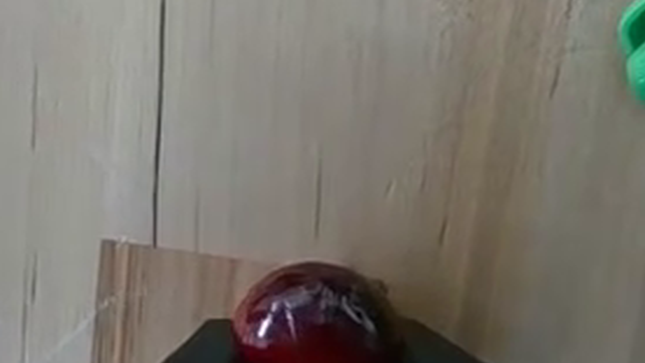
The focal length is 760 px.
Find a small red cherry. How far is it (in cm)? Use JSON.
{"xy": [320, 350], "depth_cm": 9.1}
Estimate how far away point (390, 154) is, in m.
0.111
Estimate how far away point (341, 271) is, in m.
0.096
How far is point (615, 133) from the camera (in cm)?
10.5
